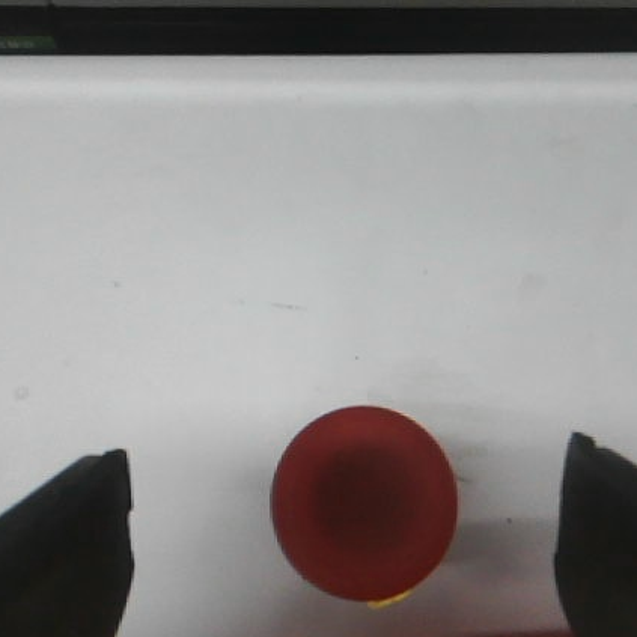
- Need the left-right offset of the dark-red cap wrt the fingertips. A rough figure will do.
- Right by 5 millimetres
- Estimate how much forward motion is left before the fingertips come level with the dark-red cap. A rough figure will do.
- Roughly 26 millimetres
